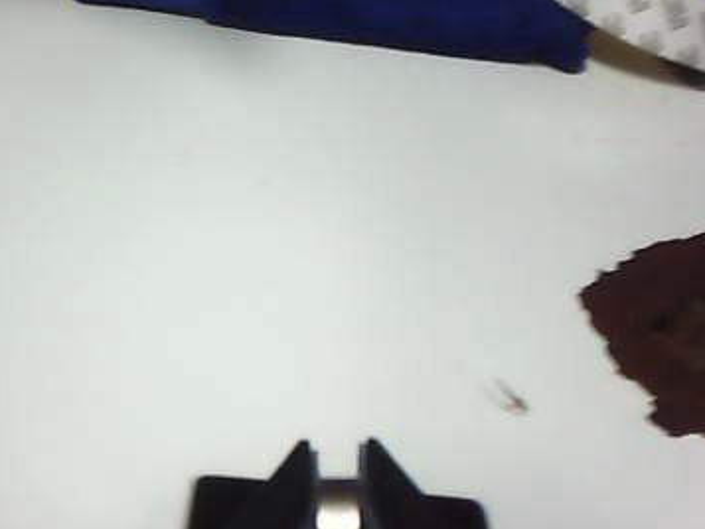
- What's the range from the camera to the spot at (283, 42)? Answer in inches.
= 13.6
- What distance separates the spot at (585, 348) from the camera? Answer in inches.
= 9.3
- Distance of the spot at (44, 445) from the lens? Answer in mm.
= 184
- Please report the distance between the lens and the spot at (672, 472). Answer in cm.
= 20.9
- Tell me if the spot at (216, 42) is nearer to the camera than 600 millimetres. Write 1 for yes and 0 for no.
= 1
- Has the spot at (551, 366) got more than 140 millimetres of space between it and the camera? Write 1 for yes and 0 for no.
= 1
